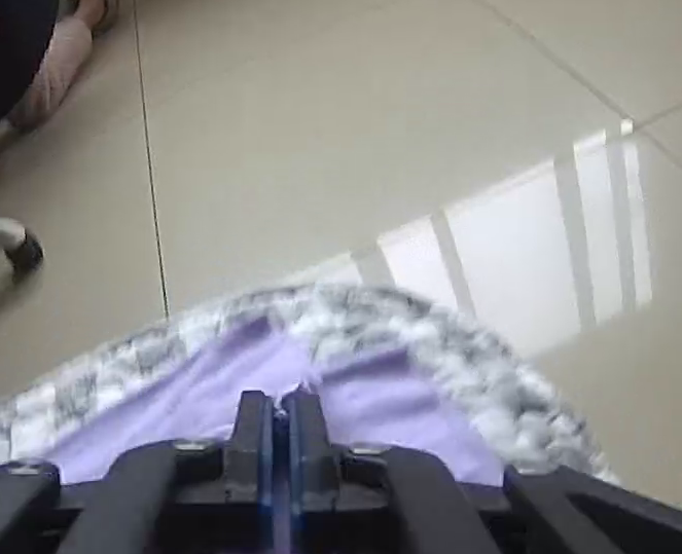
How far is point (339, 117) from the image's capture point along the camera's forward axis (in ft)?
3.548

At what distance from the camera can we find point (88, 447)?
0.218 meters

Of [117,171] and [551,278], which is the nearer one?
[551,278]

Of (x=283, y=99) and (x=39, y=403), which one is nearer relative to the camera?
(x=39, y=403)

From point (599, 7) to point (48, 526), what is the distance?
3.806 ft

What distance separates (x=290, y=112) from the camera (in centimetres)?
113.2

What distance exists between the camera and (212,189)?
3.467 ft

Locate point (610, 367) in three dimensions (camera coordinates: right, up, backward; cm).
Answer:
(24.1, -8.2, -65.2)

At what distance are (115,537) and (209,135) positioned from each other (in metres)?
1.129

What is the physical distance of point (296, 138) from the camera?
1.075 metres

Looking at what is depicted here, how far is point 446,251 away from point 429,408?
0.638 meters

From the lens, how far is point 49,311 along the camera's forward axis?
0.971 metres

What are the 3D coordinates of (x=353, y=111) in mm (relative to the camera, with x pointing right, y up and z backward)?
(19, 237, -1082)

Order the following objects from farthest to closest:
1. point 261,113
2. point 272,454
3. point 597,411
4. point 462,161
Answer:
1. point 261,113
2. point 462,161
3. point 597,411
4. point 272,454

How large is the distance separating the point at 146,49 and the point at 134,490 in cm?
155.1

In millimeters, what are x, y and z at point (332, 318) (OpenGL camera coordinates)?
(-3, -13, -245)

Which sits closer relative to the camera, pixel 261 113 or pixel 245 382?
pixel 245 382

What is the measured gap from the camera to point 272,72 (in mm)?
1248

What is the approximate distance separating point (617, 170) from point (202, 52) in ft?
2.892

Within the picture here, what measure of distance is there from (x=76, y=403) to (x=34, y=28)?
1.198m

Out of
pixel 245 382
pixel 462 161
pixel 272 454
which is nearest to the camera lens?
pixel 272 454

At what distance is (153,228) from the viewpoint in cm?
103.4

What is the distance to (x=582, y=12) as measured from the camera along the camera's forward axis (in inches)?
42.26
